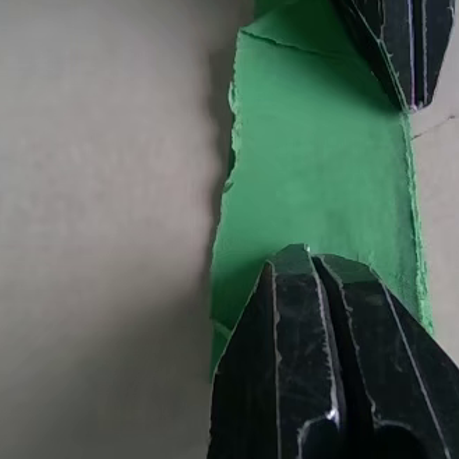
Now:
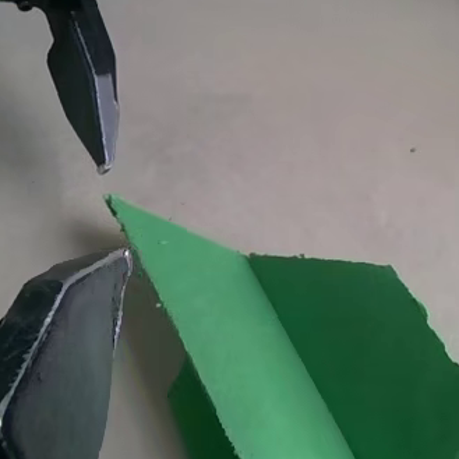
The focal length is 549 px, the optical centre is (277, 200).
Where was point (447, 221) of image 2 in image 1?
out of view
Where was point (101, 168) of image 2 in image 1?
moved
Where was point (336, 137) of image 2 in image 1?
out of view
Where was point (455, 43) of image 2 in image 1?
out of view
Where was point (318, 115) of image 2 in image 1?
out of view
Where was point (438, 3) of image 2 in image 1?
out of view
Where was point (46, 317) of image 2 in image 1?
on the gripper
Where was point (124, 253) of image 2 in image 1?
on the gripper
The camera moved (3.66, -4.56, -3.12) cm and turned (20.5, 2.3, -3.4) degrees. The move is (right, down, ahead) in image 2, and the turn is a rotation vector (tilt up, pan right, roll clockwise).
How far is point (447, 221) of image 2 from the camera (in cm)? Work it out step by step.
In image 1: out of view, so can't triangulate
Depth ≈ 21.6 cm
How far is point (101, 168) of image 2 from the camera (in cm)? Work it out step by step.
In image 1: it moved, so can't triangulate
Depth ≈ 17.8 cm
